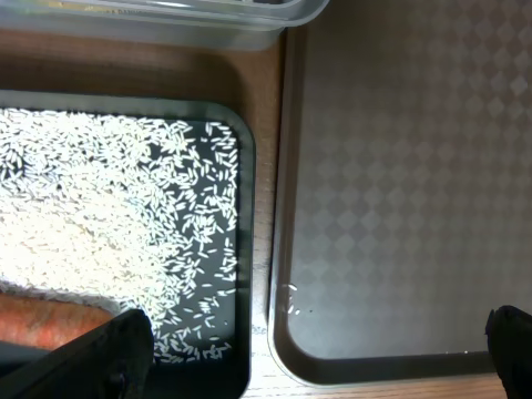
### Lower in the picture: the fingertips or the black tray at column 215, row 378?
the black tray at column 215, row 378

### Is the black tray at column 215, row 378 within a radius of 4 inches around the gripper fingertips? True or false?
false

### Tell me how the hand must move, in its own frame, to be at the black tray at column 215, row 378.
left by 70 millimeters, down by 148 millimeters and forward by 98 millimeters

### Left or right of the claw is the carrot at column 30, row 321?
left

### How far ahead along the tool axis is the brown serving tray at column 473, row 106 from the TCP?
196 millimeters

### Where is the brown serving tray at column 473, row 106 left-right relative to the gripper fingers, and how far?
right by 115 millimeters

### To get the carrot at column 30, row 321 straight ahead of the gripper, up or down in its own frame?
down

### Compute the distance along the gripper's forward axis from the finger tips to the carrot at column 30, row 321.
83 millimeters

